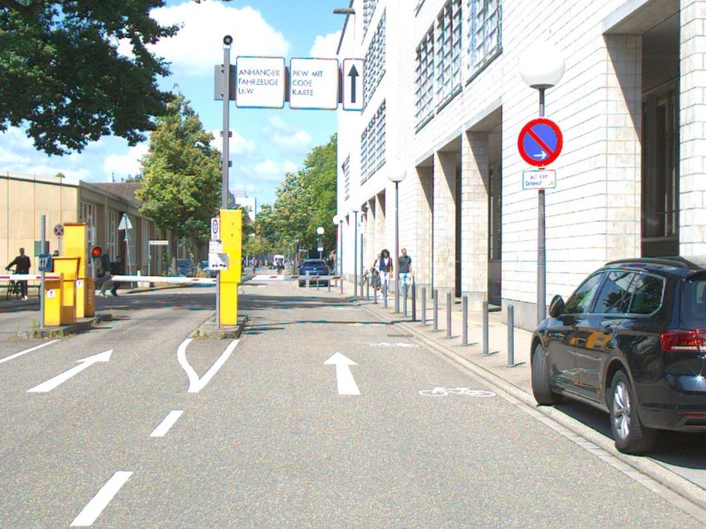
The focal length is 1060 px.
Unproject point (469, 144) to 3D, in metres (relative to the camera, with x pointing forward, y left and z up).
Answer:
(29.24, -3.21, 3.15)

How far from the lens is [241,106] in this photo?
883 inches

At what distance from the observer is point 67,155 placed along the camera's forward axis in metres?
37.6

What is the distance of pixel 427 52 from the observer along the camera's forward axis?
36.7 meters

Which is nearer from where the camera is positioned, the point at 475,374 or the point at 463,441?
the point at 463,441

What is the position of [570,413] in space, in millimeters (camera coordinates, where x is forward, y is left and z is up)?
(10449, -2117, -1393)

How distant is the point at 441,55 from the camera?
34.5 meters

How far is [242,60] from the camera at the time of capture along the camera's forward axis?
22.4 meters

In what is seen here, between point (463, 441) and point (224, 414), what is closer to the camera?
point (463, 441)

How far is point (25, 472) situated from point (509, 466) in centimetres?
352

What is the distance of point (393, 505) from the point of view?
6551 millimetres

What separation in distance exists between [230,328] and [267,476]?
1306 cm

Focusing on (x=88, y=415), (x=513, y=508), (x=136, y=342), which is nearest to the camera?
(x=513, y=508)

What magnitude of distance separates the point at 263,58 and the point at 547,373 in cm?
1313

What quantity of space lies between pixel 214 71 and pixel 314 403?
41.7ft

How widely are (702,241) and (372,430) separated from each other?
559cm

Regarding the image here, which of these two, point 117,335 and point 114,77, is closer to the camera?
point 117,335

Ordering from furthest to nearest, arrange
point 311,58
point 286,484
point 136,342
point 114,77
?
point 114,77 → point 311,58 → point 136,342 → point 286,484

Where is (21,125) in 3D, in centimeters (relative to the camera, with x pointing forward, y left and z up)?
(3824, 1209, 484)

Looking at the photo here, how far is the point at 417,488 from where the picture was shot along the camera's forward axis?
7088mm

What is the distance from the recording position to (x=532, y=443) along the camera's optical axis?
9063mm

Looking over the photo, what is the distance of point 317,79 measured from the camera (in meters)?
22.6

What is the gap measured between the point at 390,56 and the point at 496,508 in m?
44.0
